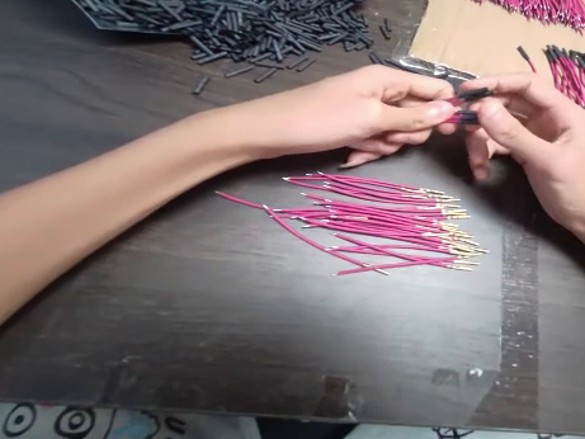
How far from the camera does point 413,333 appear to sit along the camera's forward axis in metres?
0.24

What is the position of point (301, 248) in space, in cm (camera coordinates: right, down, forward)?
(0.6, 2.1, 25.4)

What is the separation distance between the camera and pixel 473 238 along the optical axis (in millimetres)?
248

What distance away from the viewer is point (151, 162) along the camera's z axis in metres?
0.21

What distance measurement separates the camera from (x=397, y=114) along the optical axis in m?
0.21

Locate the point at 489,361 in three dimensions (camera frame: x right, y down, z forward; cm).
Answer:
(10.5, 10.3, 23.3)

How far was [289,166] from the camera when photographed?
270 mm

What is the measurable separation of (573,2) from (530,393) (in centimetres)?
42.8

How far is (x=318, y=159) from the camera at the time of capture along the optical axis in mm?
268

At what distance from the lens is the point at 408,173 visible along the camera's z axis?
10.46 inches

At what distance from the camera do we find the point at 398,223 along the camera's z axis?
0.827 ft

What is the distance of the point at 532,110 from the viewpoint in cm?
21.2

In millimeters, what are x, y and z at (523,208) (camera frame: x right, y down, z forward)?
(151, -1, 257)
